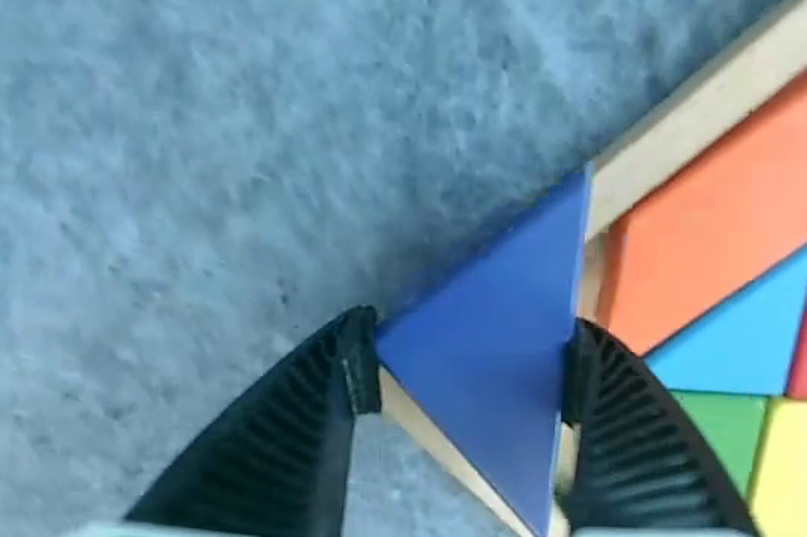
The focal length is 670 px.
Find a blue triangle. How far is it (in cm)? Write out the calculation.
Position in the image: (476, 351)
Edges: (384, 331), (563, 354)
Span in pixels = sqrt((563 - 384)^2 + (354 - 331)^2) = 180 px
Physical span ≈ 3.1 cm
Distance from the camera = focal length * physical span / span in pixels = 670 * 3.1 / 180 = 11.5 cm
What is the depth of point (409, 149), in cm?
12.8
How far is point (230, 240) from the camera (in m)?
0.13
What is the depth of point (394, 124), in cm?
12.6
